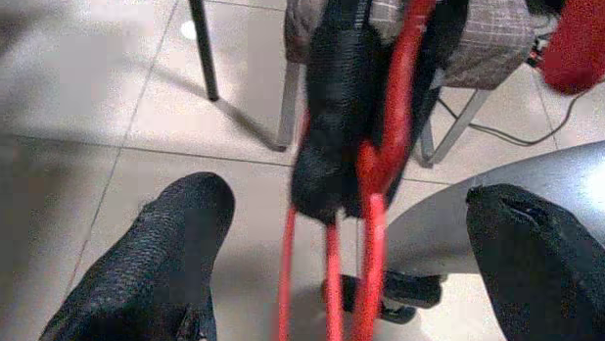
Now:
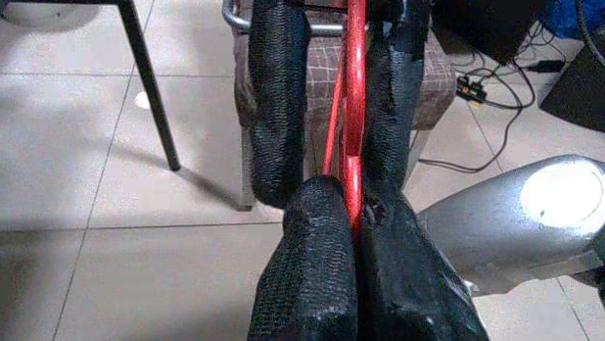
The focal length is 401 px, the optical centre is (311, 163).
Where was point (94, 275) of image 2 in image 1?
[125, 194]
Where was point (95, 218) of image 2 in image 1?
[131, 137]
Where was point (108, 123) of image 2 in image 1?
[151, 44]
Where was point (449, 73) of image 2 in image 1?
[528, 27]
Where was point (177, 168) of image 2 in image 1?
[215, 98]
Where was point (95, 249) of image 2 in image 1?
[128, 169]
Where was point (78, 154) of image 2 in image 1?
[119, 72]
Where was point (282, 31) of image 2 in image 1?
moved
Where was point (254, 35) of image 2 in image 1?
moved
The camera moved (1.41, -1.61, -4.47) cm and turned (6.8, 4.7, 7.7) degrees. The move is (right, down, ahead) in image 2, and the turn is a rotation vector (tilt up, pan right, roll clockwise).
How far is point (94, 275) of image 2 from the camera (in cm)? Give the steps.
In image 1: (125, 194)
Lens distortion: small
Without the rotation = (125, 194) rotated by (-6.8, -4.7, -7.7) degrees = (89, 274)
Parallax in x = 89 - 94 = -5 px, too small to triangulate
Depth ≈ 84.4 cm
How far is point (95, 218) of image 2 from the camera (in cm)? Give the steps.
In image 1: (131, 137)
Lens distortion: small
Without the rotation = (131, 137) rotated by (-6.8, -4.7, -7.7) degrees = (91, 212)
Parallax in y = 212 - 218 = -6 px, too small to triangulate
Depth ≈ 91.0 cm
